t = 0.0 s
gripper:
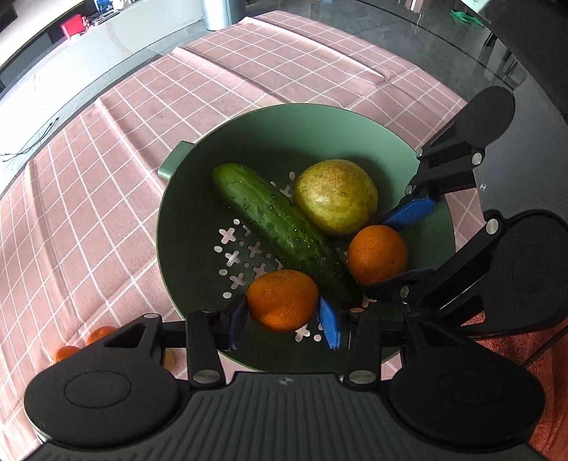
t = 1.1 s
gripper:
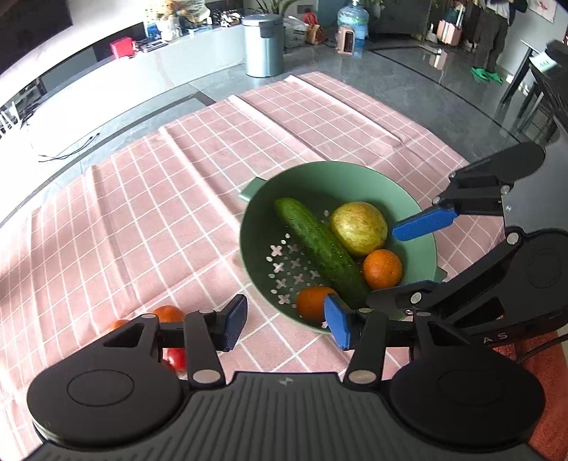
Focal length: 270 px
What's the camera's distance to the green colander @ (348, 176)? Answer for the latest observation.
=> 30.8 cm.
